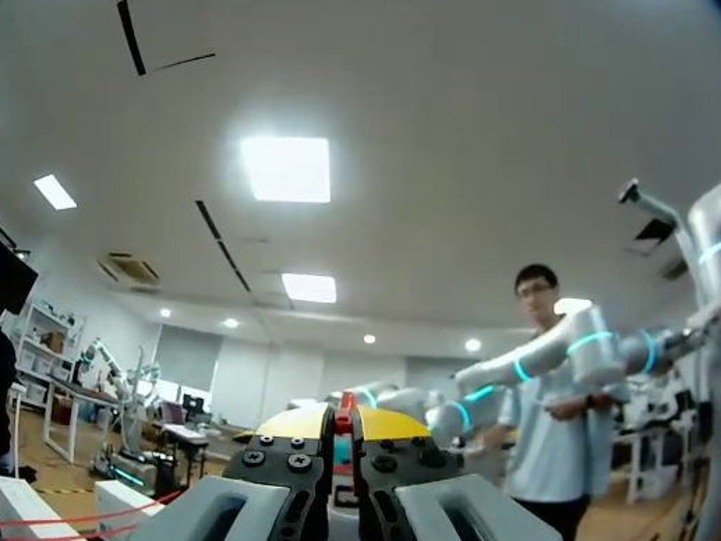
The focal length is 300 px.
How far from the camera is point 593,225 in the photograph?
2137mm

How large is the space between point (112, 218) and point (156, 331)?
3.814m

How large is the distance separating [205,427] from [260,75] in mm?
2944

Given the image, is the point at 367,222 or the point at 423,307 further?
the point at 423,307

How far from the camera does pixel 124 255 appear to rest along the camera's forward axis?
119.14 inches

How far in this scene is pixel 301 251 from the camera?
2.884 meters

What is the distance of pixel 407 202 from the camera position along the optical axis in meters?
2.229

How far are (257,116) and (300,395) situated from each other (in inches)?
180.68

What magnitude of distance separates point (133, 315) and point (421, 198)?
5.845 meters

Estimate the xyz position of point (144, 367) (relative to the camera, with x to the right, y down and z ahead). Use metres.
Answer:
(-2.514, 1.119, 2.637)

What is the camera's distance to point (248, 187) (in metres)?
2.132

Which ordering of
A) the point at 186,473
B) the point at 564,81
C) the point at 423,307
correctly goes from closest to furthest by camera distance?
1. the point at 564,81
2. the point at 186,473
3. the point at 423,307

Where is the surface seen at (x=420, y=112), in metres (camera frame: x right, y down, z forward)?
(0.359, -0.931, 1.538)

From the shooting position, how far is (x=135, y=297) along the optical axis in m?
4.044

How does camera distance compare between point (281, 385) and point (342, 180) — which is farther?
point (281, 385)

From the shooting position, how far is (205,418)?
3.942 metres

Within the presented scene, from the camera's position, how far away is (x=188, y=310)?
4311 mm

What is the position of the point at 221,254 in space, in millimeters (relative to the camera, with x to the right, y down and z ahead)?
(-1520, -184, 2981)

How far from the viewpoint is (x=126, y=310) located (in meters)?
4.445

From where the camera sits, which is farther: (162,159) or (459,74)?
(162,159)

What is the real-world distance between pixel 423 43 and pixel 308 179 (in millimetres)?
1211

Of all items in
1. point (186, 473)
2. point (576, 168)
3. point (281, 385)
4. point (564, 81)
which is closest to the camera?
point (564, 81)

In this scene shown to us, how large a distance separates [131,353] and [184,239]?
3.786 m
